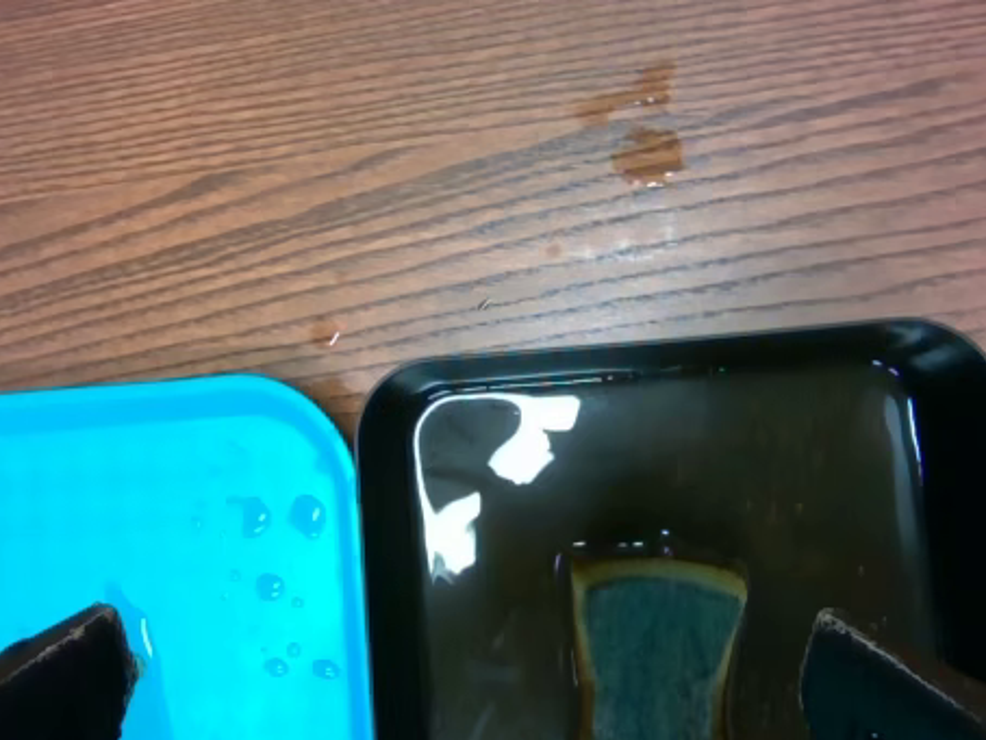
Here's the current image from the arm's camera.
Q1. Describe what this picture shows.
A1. Two dark gripper fingers are over a bright blue tray with water drops and a black tray holding liquid and a sponge-like object with a dark green top, all on a wood-grain surface.

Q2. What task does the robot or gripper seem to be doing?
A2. It seems to be picking up or placing a sponge-like object in a tray of liquid.

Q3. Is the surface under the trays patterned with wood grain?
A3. Yes, the surface has a brown wood-grain pattern.

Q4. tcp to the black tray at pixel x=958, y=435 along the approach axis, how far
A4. 4.6 inches

